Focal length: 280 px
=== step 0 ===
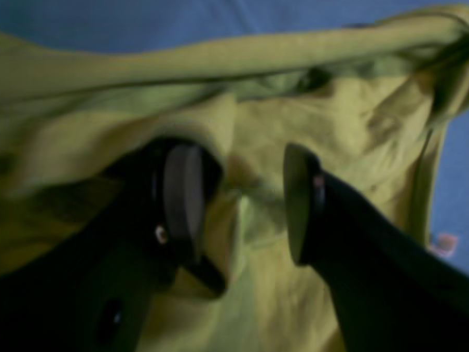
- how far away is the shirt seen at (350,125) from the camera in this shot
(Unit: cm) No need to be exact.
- Roughly 14 cm.
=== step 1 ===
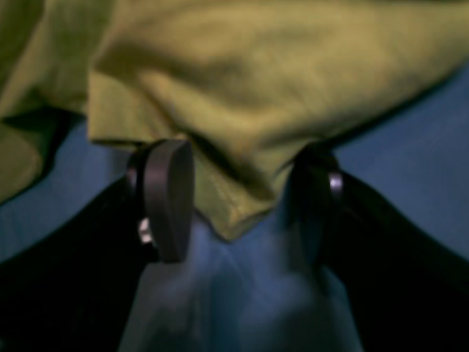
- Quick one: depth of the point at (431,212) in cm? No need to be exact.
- Roughly 9 cm.
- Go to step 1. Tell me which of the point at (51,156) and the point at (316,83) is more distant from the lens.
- The point at (51,156).
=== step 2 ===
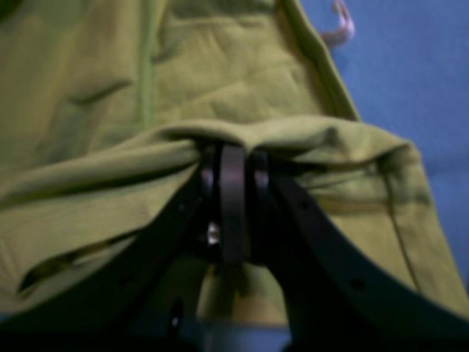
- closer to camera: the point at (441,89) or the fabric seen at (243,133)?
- The fabric seen at (243,133).
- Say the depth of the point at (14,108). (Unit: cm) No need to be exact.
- Roughly 15 cm.
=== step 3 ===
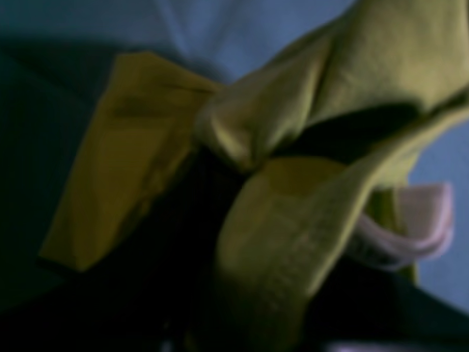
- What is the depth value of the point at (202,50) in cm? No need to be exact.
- Roughly 22 cm.
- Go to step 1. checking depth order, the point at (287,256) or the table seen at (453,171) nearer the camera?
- The table seen at (453,171).
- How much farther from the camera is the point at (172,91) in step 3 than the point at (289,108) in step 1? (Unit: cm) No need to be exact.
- 9 cm.
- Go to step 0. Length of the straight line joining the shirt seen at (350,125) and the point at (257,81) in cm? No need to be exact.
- Roughly 5 cm.
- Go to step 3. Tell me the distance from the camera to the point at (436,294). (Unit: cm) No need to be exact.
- Roughly 23 cm.
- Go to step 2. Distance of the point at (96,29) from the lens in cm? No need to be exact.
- Roughly 15 cm.
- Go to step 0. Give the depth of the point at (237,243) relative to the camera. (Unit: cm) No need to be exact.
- Roughly 15 cm.
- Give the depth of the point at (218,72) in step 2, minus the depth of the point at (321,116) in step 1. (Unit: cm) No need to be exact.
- 4 cm.
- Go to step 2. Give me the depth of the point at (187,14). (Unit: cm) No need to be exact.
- Roughly 13 cm.
